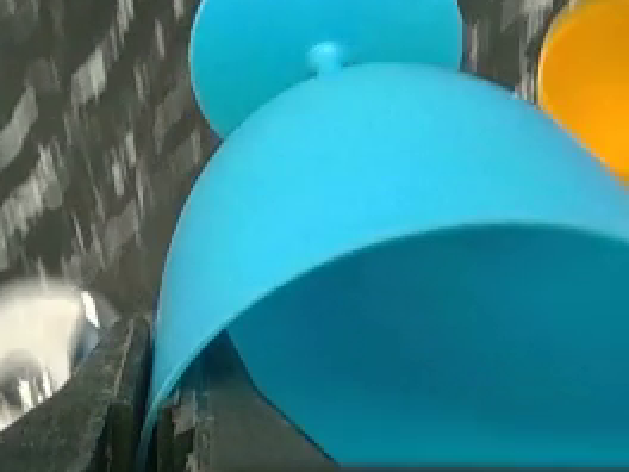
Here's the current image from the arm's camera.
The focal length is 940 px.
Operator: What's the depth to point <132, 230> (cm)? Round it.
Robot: I'd estimate 59 cm.
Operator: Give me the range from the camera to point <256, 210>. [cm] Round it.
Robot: The camera is 13 cm from point <256, 210>.
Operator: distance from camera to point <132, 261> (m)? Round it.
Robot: 0.59 m or so.
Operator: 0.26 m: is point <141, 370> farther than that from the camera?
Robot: no
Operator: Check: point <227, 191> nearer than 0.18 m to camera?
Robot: yes
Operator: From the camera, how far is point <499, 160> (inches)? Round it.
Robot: 5 in from the camera.
